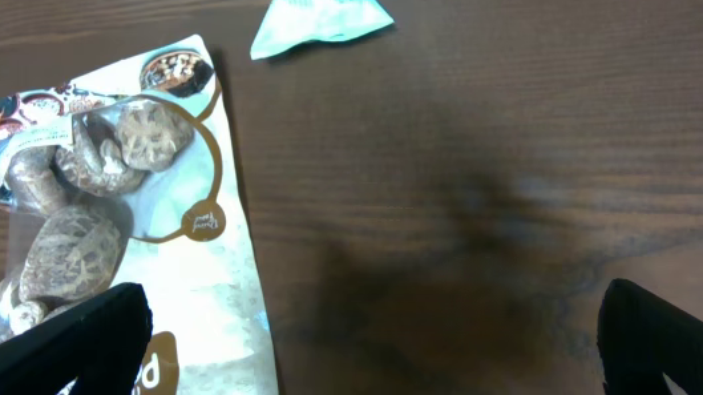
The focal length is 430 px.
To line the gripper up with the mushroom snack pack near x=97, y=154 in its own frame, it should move 0.135 meters to the left and 0.028 meters down.
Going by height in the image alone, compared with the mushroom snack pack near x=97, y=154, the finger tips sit lower.
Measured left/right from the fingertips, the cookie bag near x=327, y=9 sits 0.015 meters to the left.
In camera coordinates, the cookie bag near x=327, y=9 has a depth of 0.257 meters.
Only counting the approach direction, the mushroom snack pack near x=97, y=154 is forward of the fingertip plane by 0.134 meters.
